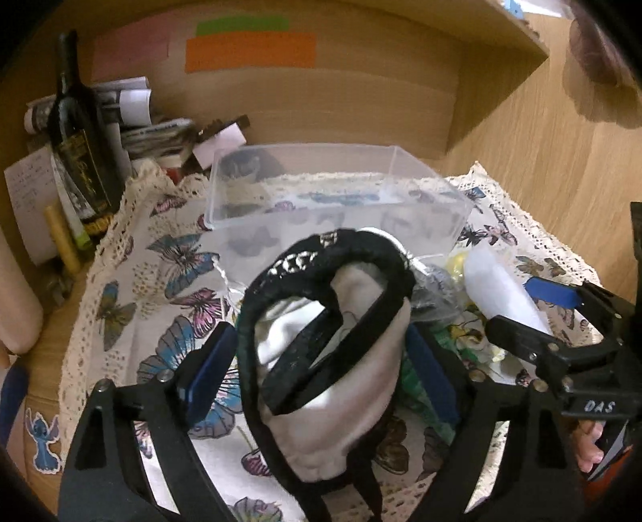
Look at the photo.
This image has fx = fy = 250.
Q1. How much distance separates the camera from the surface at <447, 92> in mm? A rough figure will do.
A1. Around 382 millimetres.

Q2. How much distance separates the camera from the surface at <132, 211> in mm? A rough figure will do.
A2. Around 223 millimetres.

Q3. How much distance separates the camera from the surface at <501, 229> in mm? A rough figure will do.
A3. Around 323 millimetres.

